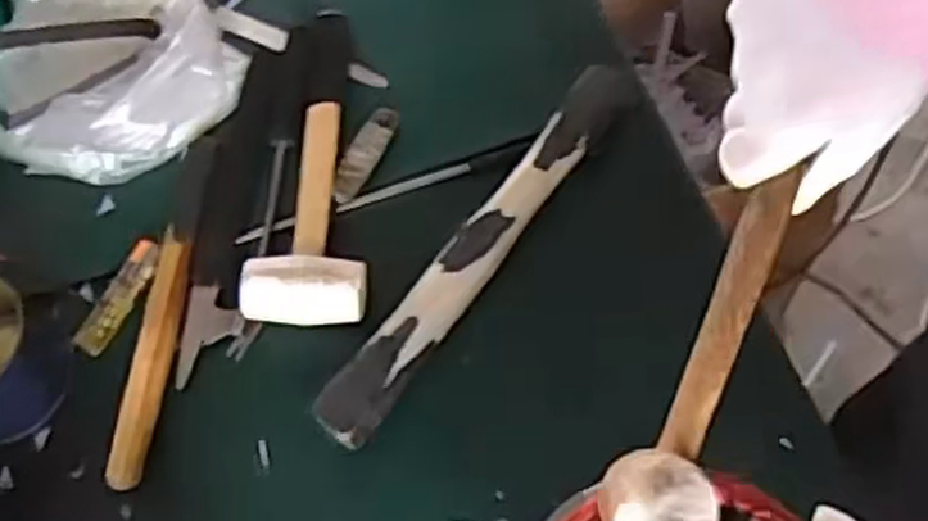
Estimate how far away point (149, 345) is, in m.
0.69
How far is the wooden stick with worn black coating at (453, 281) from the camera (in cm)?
70.0
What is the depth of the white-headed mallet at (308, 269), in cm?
71.8
